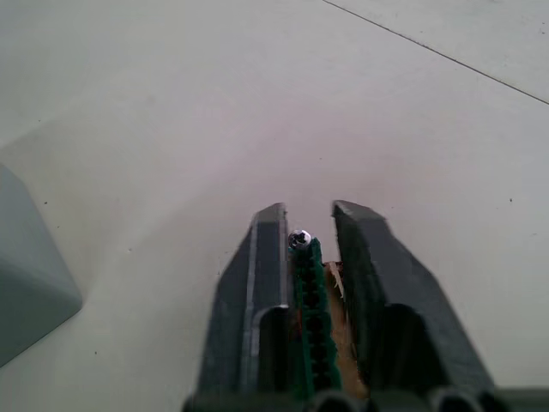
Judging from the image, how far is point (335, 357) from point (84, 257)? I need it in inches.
3.9

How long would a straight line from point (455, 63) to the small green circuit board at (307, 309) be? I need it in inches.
6.2

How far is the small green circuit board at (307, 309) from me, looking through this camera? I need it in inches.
3.4

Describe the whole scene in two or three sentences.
Two dark gripper fingers reach in from the bottom of the picture, with a narrow green strip with dark round spots and a brown piece seen between them. Behind them is a plain pale surface with a thin dark line across the upper right. Part of a smooth grey object shows at the left edge.

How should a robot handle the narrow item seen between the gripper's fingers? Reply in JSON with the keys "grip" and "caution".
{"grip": "close gently on its long sides", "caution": "avoid bending or crushing it"}

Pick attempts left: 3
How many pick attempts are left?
There are 3 pick attempts left.

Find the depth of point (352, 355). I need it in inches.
3.3

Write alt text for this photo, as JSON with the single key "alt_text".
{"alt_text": "View from a gripper with two dark fingers over a pale surface, with a grey object at the left edge"}

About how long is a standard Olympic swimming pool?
A standard Olympic swimming pool is 50 metres long.

